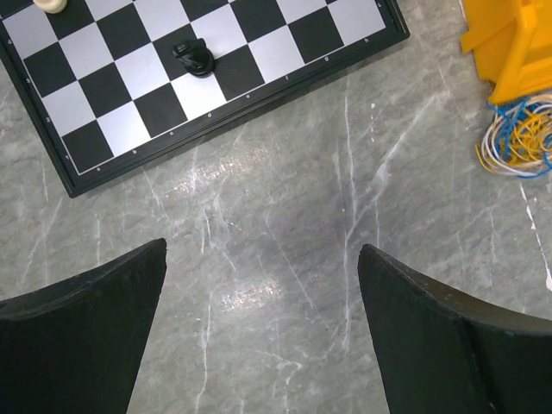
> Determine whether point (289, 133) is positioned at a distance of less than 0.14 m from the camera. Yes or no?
no
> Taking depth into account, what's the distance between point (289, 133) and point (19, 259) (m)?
0.283 m
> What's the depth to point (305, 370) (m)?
0.320 m
